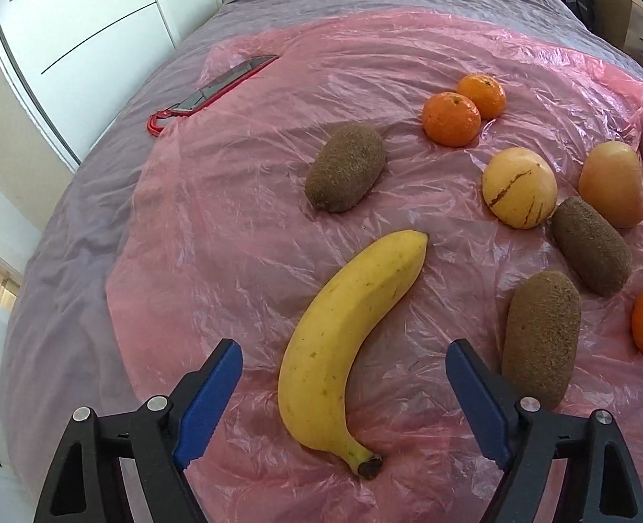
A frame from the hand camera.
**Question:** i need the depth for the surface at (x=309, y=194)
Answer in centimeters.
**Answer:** The surface at (x=309, y=194) sits about 17.5 cm away.

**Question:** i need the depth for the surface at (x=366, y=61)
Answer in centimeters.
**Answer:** The surface at (x=366, y=61) sits about 24.6 cm away.

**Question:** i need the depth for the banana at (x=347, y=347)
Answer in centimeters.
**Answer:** The banana at (x=347, y=347) sits about 12.5 cm away.

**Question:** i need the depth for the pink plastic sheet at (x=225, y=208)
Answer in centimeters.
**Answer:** The pink plastic sheet at (x=225, y=208) sits about 18.7 cm away.

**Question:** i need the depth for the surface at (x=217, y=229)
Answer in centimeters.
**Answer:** The surface at (x=217, y=229) sits about 17.9 cm away.

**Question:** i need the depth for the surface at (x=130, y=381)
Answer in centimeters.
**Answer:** The surface at (x=130, y=381) sits about 13.1 cm away.

